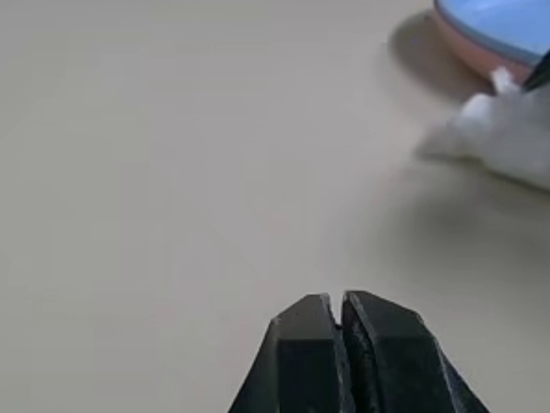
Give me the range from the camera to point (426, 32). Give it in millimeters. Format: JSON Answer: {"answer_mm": 439}
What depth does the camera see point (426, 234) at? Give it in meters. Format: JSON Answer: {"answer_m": 0.274}
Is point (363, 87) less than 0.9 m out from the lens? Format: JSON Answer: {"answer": true}
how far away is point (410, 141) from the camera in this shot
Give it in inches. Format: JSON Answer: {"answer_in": 13.0}
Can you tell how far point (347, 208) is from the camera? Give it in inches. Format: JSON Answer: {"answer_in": 11.2}
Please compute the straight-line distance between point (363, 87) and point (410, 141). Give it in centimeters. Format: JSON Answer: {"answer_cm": 5.4}
